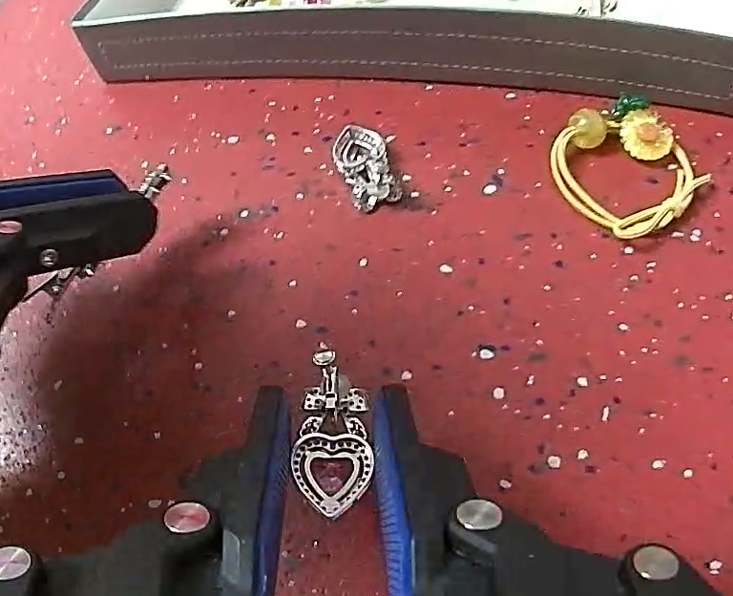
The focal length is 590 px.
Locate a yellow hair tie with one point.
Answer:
[625, 170]

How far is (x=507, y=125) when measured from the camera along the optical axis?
20.2cm

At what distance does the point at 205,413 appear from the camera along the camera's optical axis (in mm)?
162

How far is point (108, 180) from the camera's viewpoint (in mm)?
163

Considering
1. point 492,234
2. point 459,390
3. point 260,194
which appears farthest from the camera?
point 260,194

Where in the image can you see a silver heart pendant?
(331, 471)

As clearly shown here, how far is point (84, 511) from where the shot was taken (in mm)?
150

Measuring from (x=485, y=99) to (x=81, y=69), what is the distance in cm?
20.7

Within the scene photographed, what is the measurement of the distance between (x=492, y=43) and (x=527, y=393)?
0.404ft

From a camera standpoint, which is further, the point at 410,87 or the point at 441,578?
the point at 410,87

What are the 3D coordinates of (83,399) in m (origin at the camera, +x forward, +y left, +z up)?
(0.169, 0.089, -0.033)

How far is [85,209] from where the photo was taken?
0.14m

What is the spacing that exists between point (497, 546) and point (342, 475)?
60 millimetres

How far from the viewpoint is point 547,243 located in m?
0.17

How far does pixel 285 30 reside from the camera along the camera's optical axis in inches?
8.11

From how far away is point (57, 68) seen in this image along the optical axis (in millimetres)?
272

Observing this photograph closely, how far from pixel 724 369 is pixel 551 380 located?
54mm

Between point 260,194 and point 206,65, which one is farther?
point 206,65

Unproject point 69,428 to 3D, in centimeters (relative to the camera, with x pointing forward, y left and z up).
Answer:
(16.4, 9.2, -4.2)
